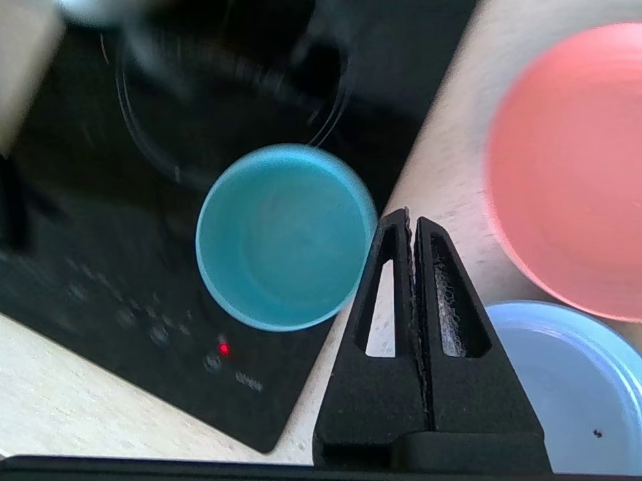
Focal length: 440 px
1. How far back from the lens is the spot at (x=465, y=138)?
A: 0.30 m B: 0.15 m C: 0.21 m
A
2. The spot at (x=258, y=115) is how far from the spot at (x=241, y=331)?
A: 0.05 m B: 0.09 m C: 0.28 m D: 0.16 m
D
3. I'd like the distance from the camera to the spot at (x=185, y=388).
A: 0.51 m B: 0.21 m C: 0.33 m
C
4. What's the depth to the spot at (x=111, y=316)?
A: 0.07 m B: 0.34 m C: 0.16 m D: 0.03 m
B
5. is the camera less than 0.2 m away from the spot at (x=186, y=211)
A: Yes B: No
B
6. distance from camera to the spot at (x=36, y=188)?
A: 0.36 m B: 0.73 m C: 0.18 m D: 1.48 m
A
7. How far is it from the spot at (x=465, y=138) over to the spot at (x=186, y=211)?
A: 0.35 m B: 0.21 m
B
